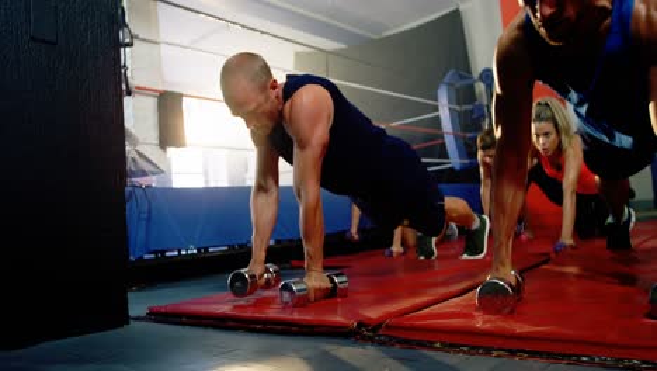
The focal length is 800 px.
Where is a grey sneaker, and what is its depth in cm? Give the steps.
Position in the image: (478, 239)
Edges: (470, 257), (486, 217)
Span in pixels = √((486 - 470)² + (257 - 217)²) = 43 px
Physical span ≈ 17.9 cm
Depth = focal length × physical span / span in pixels = 800 × 17.9 / 43 = 333.0 cm
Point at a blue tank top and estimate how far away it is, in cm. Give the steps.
Position in the image: (343, 142)
Edges: (287, 76), (374, 186)
Span in pixels = √((374 - 287)² + (186 - 76)²) = 140 px
Physical span ≈ 45.5 cm
Depth = focal length × physical span / span in pixels = 800 × 45.5 / 140 = 260.0 cm
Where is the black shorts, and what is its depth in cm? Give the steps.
Position in the image: (403, 193)
Edges: (383, 153), (428, 235)
Span in pixels = √((428 - 383)² + (235 - 153)²) = 94 px
Physical span ≈ 32.2 cm
Depth = focal length × physical span / span in pixels = 800 × 32.2 / 94 = 274.0 cm
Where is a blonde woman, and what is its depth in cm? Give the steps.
Position in the image: (565, 173)
Edges: (541, 99), (586, 238)
Span in pixels = √((586 - 541)² + (238 - 99)²) = 146 px
Physical span ≈ 62.3 cm
Depth = focal length × physical span / span in pixels = 800 × 62.3 / 146 = 341.4 cm
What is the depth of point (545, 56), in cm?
197.7
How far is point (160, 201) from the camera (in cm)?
340.7
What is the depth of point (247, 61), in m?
2.333
